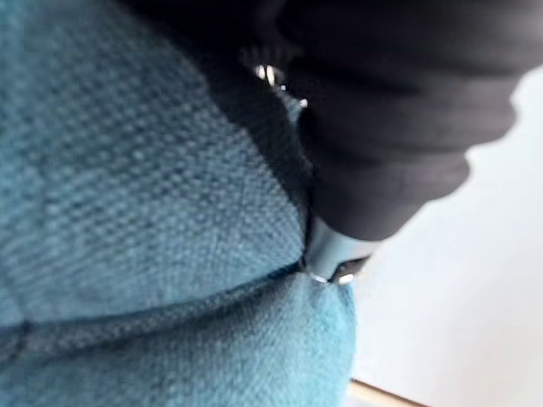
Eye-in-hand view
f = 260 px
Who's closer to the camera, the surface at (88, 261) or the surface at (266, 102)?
surface at (88, 261)
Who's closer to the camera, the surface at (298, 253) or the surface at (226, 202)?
surface at (226, 202)
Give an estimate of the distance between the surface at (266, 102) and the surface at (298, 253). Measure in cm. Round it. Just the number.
5
